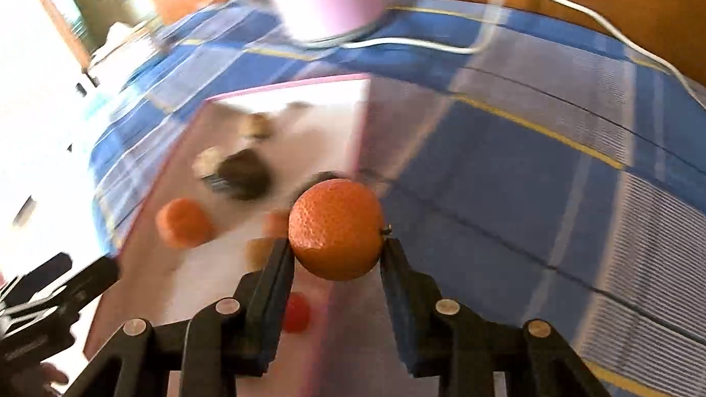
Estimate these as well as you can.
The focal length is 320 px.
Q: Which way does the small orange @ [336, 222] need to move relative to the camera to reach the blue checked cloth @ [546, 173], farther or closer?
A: Farther
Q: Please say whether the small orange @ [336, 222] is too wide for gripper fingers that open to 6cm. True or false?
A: False
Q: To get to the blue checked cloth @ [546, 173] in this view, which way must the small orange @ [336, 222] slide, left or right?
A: Right
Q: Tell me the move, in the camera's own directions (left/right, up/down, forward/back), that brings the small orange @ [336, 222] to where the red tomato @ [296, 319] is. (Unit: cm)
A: Left 2.2cm, down 6.7cm, forward 5.5cm
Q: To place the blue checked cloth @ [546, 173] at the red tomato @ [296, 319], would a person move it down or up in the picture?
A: Down
